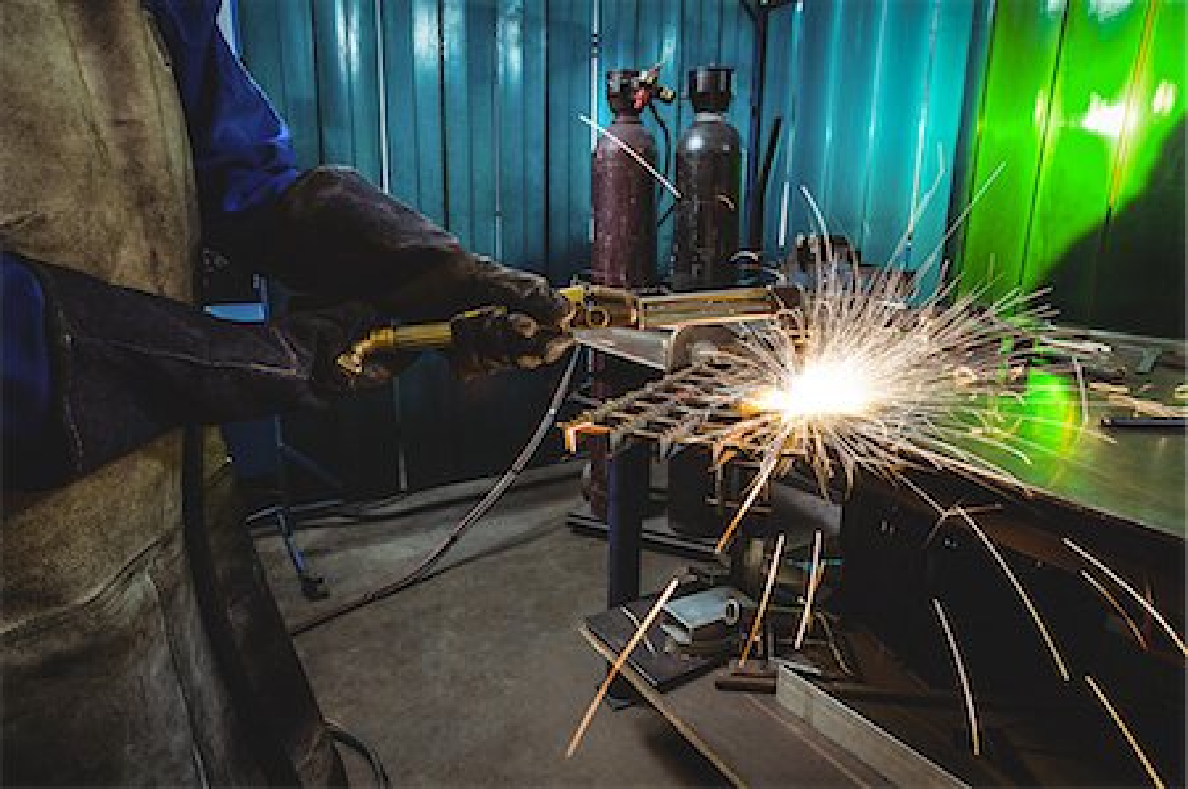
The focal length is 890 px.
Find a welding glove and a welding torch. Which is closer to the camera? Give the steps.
Welding glove: at (167, 370), depth ~ 69.2 cm
Welding torch: at (590, 317), depth ~ 96.2 cm
Depths: 69.2 < 96.2
Closer: welding glove
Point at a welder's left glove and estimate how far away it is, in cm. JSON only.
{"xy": [402, 270], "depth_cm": 94.6}
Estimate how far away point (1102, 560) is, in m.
0.719
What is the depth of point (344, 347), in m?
0.834
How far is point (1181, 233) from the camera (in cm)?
138.9
